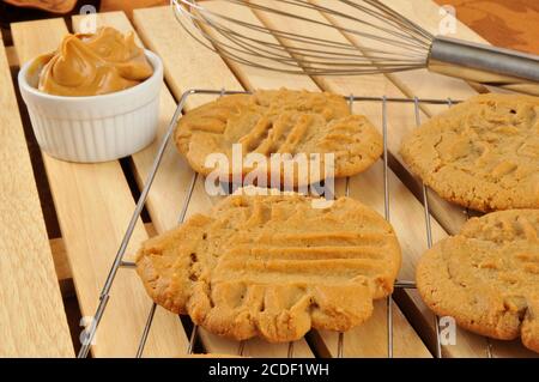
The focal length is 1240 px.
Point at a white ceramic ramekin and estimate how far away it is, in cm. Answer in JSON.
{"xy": [94, 119], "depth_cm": 65.2}
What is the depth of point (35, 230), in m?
0.62
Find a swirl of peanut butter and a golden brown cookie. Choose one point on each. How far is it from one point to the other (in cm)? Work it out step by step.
Swirl of peanut butter: pixel (95, 65), depth ≈ 64.3 cm
Golden brown cookie: pixel (273, 266), depth ≈ 54.8 cm
Gap across the image ≈ 13.4 cm
Depth gap = 64.3 - 54.8 = 9.5 cm
Straight-line distance = √(gap across the image² + depth gap²) = √(13.4² + 9.5²) = 16.4 cm
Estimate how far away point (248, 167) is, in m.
0.62
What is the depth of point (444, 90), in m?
0.74
